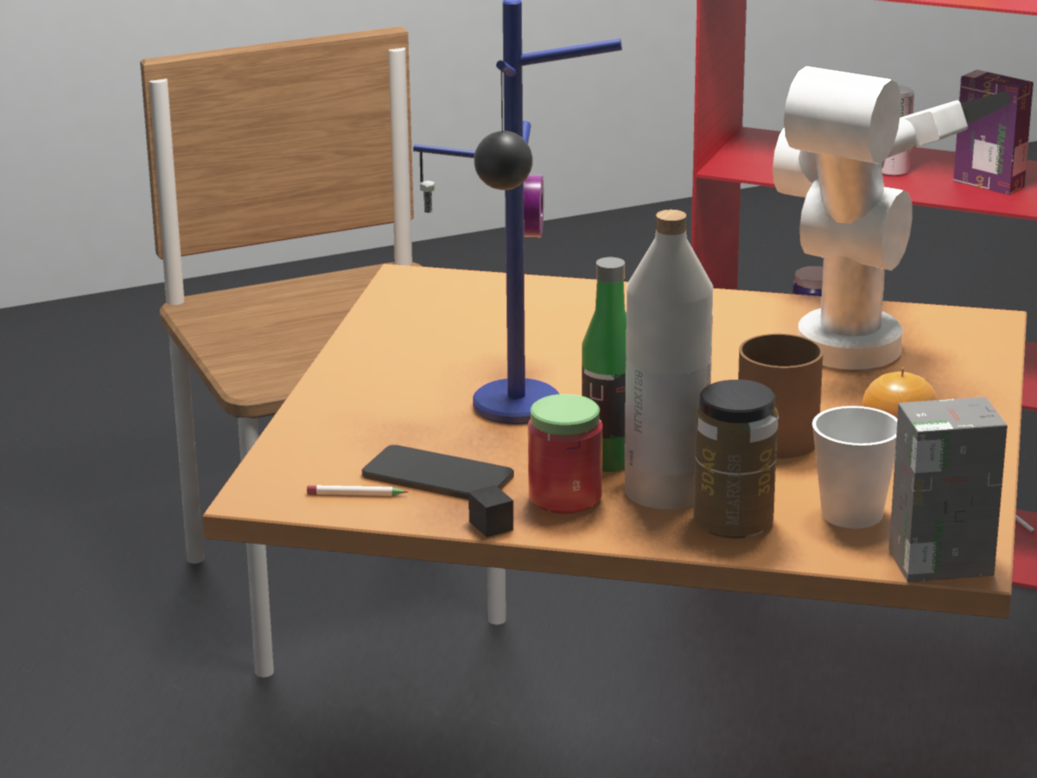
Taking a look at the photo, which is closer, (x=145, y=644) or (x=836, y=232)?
(x=836, y=232)

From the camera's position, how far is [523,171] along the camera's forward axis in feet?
7.894

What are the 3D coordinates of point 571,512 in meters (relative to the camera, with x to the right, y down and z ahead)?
(0.055, 0.128, 2.425)

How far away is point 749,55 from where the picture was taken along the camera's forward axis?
5.270 m

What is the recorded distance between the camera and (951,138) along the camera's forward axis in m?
5.581

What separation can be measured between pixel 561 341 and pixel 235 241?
0.967 meters

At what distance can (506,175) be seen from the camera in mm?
2400

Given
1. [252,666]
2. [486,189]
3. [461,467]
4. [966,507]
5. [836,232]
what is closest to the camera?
[966,507]

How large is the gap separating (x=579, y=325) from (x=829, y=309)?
0.317 meters

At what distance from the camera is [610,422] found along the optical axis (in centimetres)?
248.9

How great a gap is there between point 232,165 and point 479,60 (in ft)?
4.944

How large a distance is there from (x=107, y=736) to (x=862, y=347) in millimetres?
1306

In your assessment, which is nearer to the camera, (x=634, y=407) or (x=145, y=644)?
(x=634, y=407)

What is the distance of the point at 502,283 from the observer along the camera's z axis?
2996mm

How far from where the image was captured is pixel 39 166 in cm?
471.5

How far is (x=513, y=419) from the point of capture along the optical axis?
261.7cm

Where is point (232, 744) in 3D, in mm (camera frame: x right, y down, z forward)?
(-411, 510, 3344)

